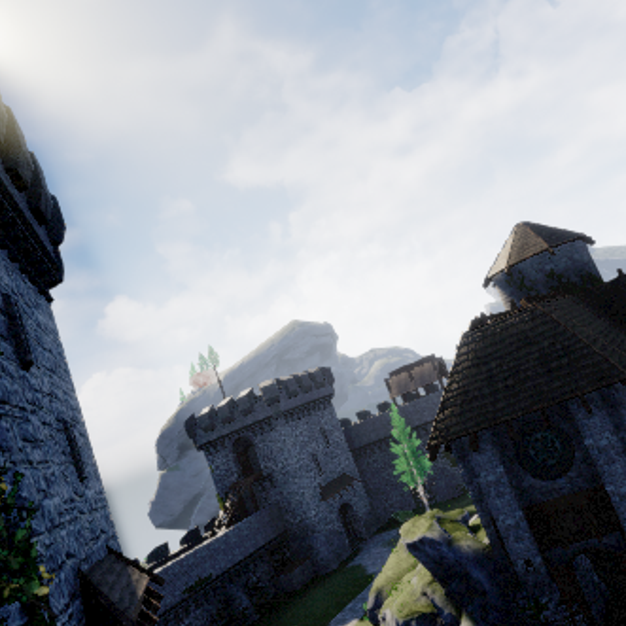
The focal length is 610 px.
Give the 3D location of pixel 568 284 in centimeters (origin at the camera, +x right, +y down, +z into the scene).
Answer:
(1341, -150, 3017)

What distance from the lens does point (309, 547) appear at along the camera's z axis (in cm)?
5588

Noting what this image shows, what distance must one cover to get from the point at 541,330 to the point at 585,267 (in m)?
12.7

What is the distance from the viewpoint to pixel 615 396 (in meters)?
18.1

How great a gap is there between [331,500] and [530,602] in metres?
40.8

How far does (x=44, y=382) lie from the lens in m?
15.3

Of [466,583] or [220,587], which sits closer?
[466,583]

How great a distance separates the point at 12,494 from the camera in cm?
1036

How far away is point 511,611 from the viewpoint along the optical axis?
1993 centimetres

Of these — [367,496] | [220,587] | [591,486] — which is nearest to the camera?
[591,486]

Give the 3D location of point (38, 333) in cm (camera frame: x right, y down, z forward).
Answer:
(-694, 46, 1665)

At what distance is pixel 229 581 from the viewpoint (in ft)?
167

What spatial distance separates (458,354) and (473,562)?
7057mm

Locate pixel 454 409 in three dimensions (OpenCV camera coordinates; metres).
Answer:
(5.06, 3.32, 21.01)

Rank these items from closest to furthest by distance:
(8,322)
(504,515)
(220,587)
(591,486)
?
(8,322) < (591,486) < (504,515) < (220,587)

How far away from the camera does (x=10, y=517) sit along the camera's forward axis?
33.9ft

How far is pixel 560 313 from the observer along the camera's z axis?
21605 mm

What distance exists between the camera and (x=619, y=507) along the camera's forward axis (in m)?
18.1

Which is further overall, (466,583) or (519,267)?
(519,267)

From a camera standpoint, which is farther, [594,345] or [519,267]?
[519,267]

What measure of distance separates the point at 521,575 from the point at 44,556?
15.2m

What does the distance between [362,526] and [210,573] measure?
17.4m

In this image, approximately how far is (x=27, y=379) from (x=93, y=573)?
4280 millimetres
